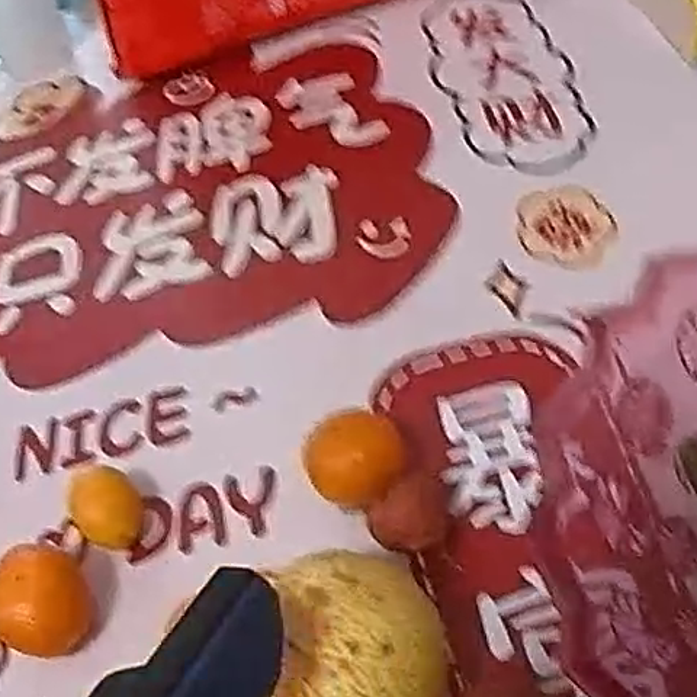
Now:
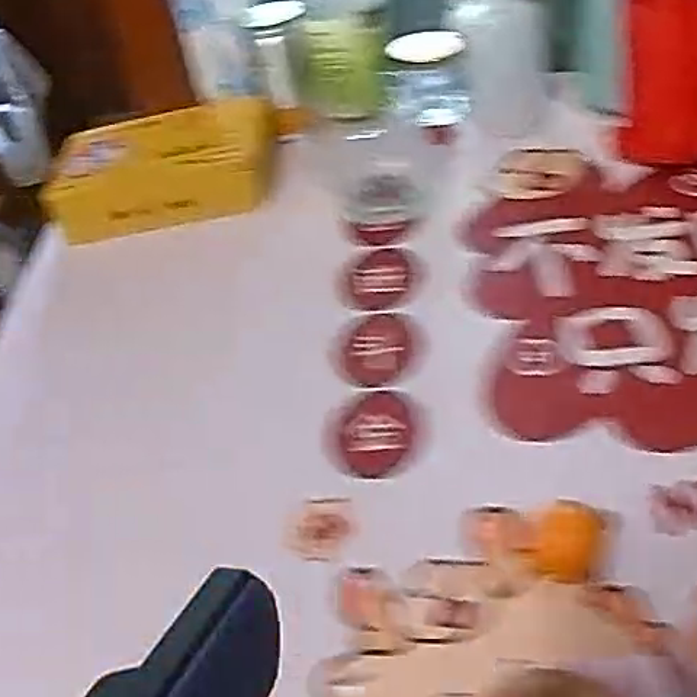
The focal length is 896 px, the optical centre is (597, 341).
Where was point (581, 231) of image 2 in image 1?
[53, 160]
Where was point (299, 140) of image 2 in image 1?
out of view
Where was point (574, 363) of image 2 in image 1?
out of view
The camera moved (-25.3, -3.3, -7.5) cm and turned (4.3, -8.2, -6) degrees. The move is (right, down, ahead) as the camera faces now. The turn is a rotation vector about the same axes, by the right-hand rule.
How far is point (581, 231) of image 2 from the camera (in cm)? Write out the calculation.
Match in image 1: (53, 160)
Lens distortion: too large to triangulate
Depth: about 61.7 cm
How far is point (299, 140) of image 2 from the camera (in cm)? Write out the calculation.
Match in image 1: out of view, so can't triangulate
Depth: about 71.3 cm
